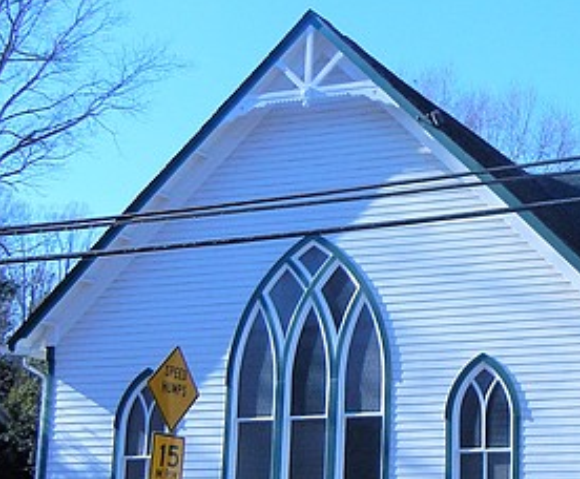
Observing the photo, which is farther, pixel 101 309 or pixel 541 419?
pixel 101 309

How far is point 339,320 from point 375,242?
1.19 m

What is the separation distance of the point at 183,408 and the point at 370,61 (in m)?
5.88

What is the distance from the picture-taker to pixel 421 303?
19.4 meters

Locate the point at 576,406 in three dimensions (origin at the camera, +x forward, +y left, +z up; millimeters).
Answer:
(18021, -3631, -2124)

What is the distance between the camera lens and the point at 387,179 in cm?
1982

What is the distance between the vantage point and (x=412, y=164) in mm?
19704

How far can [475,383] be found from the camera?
1886cm

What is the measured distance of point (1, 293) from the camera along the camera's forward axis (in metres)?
35.0

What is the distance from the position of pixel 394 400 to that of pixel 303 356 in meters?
1.61

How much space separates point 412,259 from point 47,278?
1623 inches

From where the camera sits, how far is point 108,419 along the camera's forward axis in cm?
2132

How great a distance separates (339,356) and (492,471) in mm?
2743

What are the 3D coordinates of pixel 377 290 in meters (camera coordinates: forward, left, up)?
(19.72, -1.20, -0.71)

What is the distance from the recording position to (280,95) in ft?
66.6

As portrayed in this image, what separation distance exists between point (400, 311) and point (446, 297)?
71 centimetres

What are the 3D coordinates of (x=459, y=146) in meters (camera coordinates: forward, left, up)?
(19.24, -2.28, 1.26)

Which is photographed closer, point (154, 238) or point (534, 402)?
point (534, 402)

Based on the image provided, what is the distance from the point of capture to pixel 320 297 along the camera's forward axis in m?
20.2

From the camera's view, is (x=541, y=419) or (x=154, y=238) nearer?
(x=541, y=419)

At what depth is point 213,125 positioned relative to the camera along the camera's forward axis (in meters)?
20.8
